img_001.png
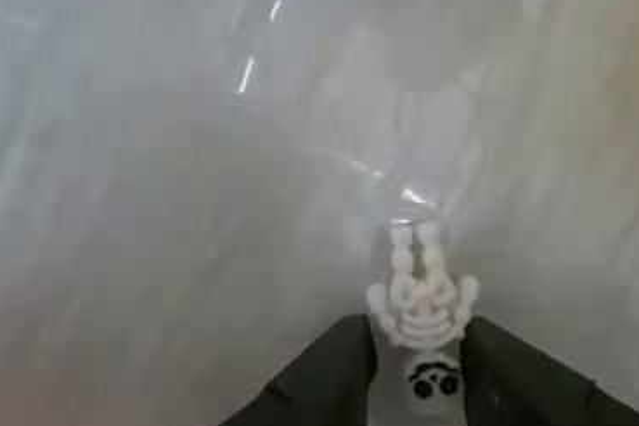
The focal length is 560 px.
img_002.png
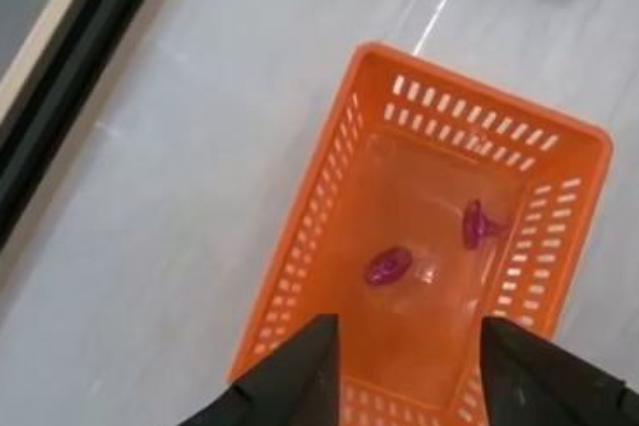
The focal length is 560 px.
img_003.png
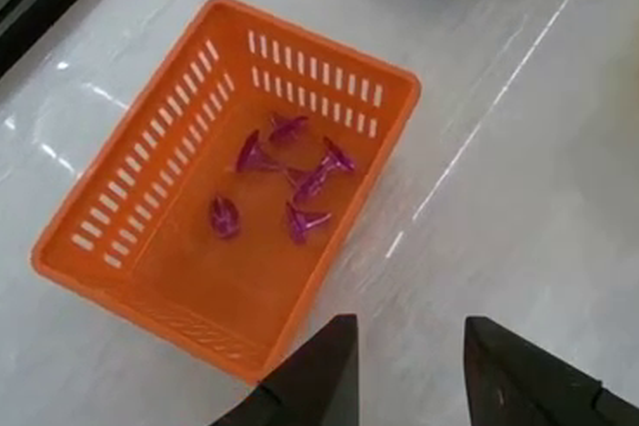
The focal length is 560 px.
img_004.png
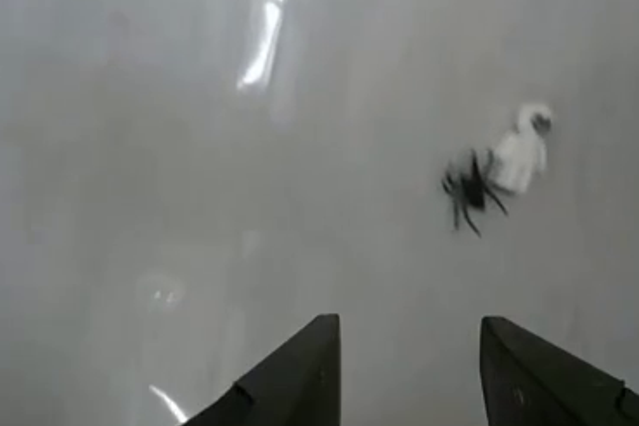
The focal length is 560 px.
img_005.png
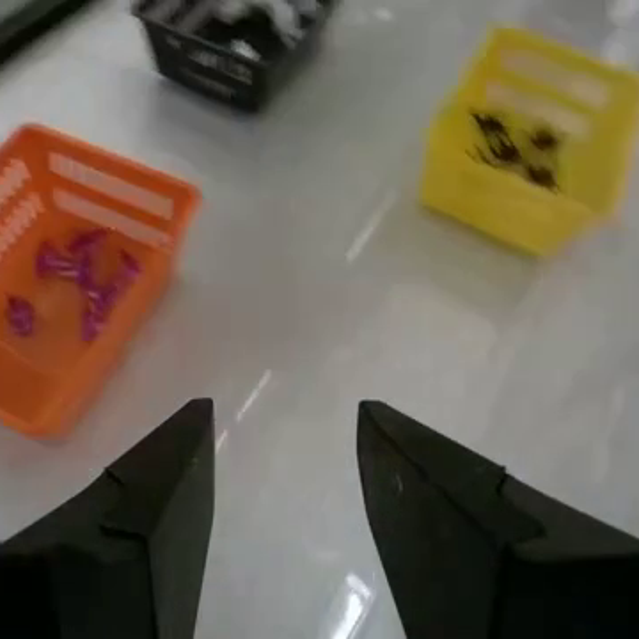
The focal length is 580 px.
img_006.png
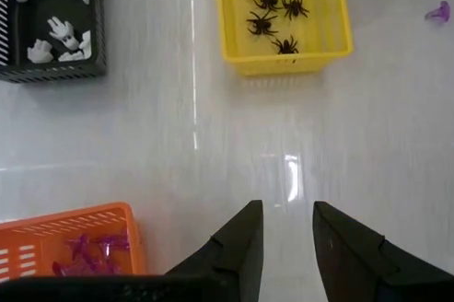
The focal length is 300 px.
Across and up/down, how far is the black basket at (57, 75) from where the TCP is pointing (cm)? Left: 20.2 centimetres, then up: 3.7 centimetres.
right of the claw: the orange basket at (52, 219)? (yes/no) No.
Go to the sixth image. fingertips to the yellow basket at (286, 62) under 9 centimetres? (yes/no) No.
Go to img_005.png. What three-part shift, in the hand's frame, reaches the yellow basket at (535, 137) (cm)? Right: 20.9 centimetres, then up: 4.2 centimetres, then forward: 34.7 centimetres.
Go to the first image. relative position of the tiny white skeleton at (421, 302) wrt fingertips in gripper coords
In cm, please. Right: 0.0 centimetres, then up: 1.3 centimetres, then back: 0.9 centimetres.
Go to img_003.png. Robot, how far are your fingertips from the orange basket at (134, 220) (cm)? 20.7 centimetres.
